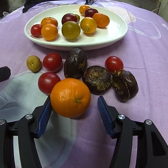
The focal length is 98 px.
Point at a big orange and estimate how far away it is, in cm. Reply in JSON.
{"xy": [70, 97], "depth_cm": 9.2}
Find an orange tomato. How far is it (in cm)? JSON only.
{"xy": [49, 31], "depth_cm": 17.6}
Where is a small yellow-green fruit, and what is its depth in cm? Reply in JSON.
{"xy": [33, 63], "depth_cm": 14.6}
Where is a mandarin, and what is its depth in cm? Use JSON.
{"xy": [100, 19], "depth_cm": 20.4}
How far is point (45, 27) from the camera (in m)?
0.17
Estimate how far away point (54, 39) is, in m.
0.20
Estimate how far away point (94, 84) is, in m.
0.12
